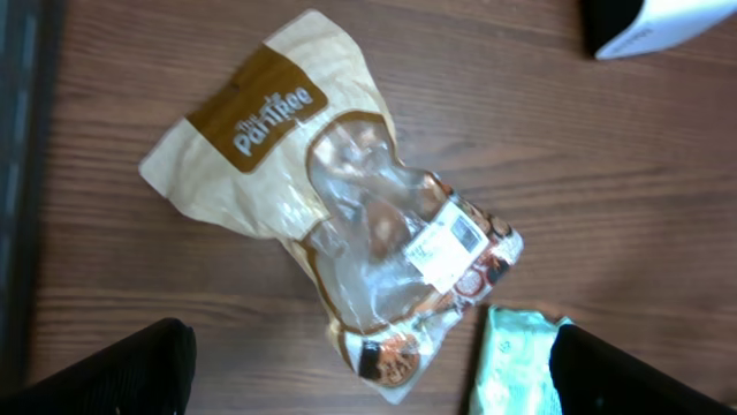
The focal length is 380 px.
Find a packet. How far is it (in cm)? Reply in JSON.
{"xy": [274, 166], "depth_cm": 20.6}
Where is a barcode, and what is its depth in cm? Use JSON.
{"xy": [466, 236], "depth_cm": 24.3}
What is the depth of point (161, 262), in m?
0.24
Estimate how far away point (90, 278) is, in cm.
23.2
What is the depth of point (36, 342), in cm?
22.7
